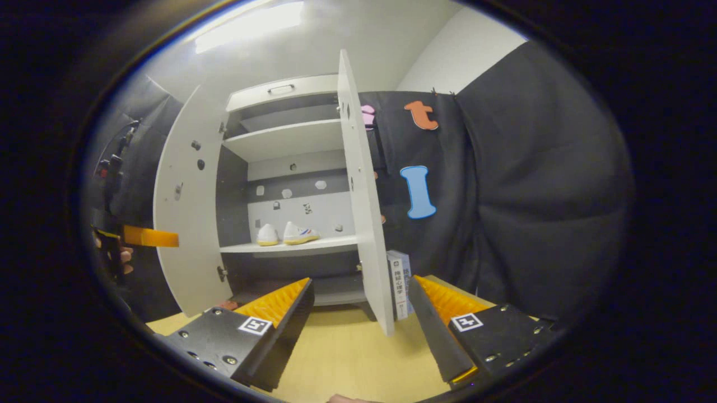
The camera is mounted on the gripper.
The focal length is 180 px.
the surface at (374,218) vs the surface at (443,212), which is further away
[1] the surface at (443,212)
[2] the surface at (374,218)
=> [1]
the surface at (223,113) vs the surface at (508,229), which is further away
[1] the surface at (223,113)
[2] the surface at (508,229)
=> [2]
the surface at (430,133) vs the surface at (282,100), which is further away
[1] the surface at (430,133)
[2] the surface at (282,100)
=> [1]
what is distance of the surface at (277,150) to the camera
[1] 49.0 centimeters
[2] 33.5 centimeters
[3] 71.7 centimeters
=> [3]
